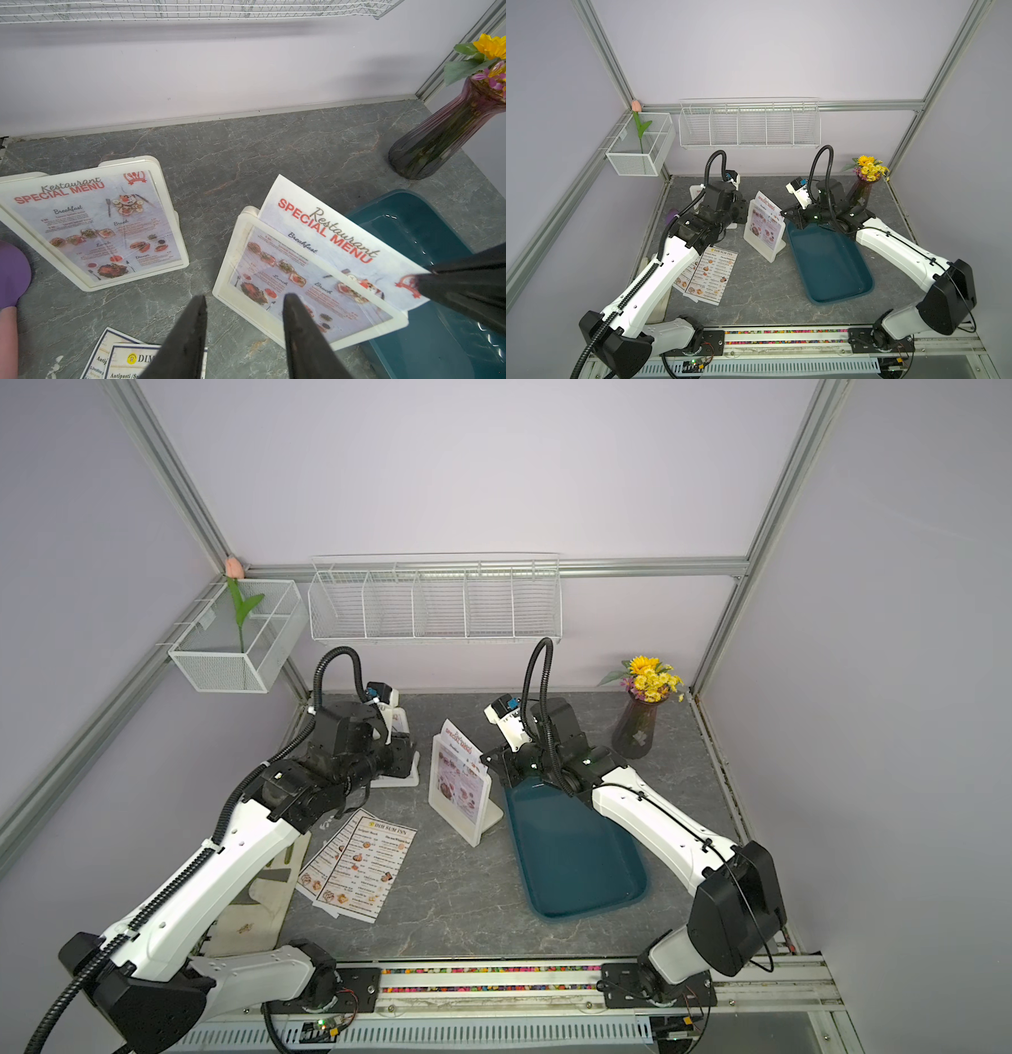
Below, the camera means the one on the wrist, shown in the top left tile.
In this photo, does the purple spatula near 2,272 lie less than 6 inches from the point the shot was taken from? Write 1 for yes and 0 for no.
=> 0
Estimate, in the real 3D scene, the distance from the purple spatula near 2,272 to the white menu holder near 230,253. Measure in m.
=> 0.385 metres
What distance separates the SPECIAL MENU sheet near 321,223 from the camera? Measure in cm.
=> 17.3 centimetres
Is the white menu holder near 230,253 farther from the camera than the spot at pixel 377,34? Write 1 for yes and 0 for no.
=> 0
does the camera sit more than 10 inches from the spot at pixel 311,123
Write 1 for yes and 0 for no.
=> 1
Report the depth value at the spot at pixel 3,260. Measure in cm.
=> 32.5 centimetres
